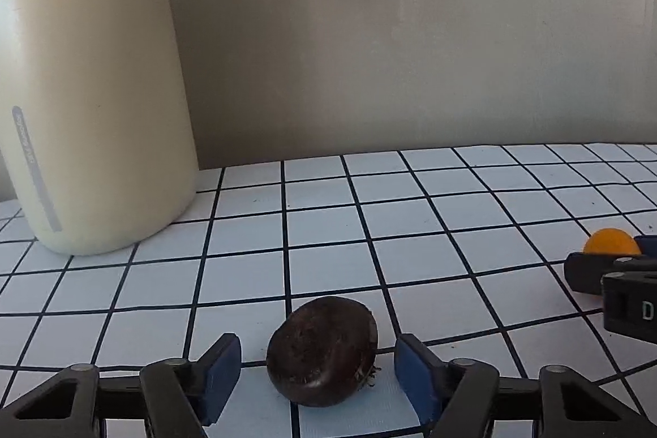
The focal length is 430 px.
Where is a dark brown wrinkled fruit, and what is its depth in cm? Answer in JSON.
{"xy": [321, 351], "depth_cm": 14.1}
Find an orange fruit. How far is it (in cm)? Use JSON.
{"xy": [608, 242], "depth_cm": 17.7}
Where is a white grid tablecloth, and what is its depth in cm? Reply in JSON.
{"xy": [318, 218], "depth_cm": 26.0}
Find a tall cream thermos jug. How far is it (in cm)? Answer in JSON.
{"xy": [84, 76], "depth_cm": 18.6}
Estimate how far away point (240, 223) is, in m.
0.260
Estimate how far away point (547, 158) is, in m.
0.317
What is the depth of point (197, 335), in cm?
18.6
